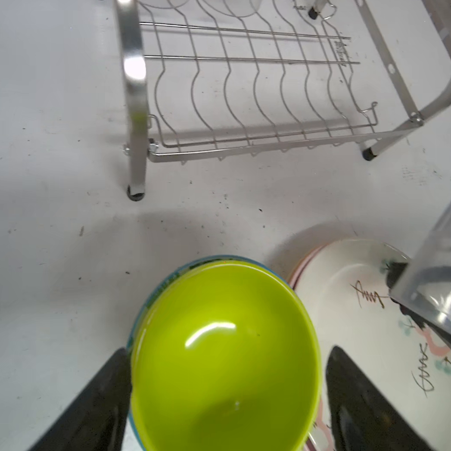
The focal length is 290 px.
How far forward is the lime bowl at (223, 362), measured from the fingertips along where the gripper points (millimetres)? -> 72 millimetres.
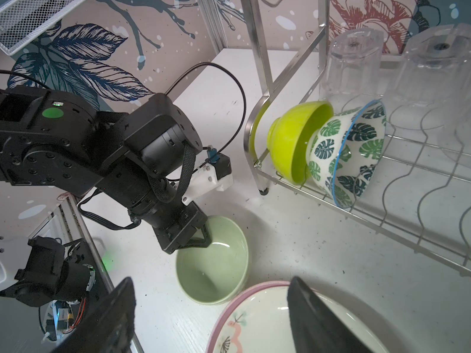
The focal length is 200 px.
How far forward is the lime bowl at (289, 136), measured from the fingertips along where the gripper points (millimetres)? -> 177 millimetres.
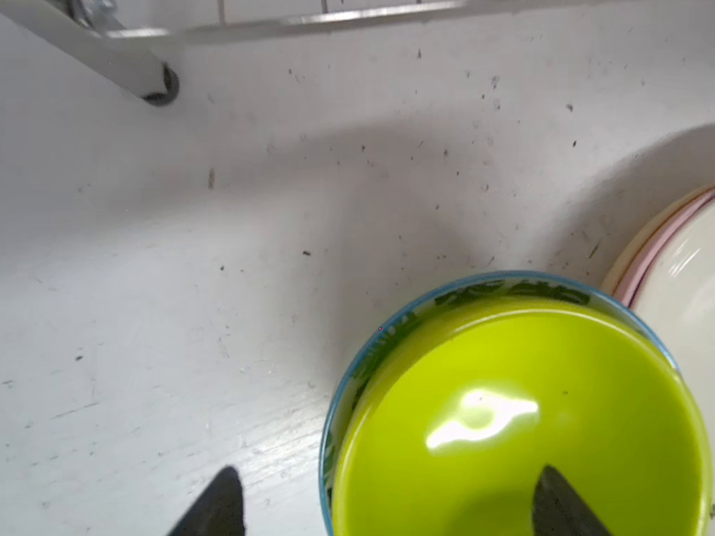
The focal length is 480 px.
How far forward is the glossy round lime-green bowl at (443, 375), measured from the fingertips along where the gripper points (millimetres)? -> 61 millimetres.
